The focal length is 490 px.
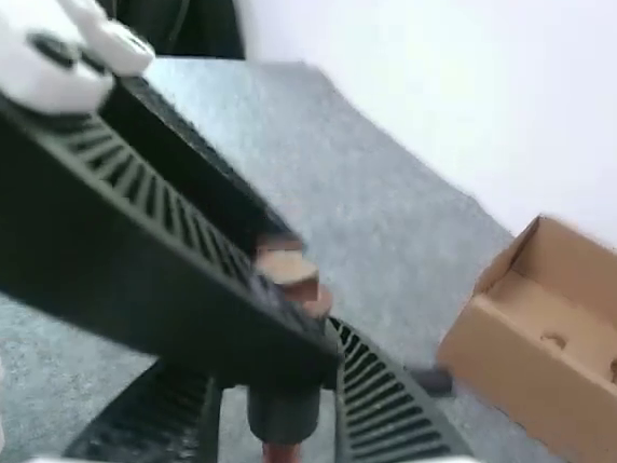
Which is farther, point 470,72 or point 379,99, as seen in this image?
point 379,99

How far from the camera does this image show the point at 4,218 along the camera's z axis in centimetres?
6.2

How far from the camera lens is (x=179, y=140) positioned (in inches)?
4.53

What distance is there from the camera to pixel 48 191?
0.062 m

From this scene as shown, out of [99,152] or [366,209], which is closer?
[99,152]

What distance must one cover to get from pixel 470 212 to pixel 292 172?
0.207 m

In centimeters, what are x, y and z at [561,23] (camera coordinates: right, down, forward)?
(24.5, -20.2, 47.1)

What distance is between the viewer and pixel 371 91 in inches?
26.87

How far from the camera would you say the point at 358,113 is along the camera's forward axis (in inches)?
26.95

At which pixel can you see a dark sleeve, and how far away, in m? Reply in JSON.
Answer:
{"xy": [283, 410], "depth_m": 0.123}

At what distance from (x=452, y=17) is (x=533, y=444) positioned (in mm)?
454

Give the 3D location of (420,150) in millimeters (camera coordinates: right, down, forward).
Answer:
(146, -106, 635)

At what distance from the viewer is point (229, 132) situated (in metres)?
0.542

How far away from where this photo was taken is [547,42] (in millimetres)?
485

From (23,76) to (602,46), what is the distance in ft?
1.690

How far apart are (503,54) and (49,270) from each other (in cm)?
55.3

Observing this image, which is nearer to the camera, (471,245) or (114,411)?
(114,411)

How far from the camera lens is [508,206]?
0.552 meters
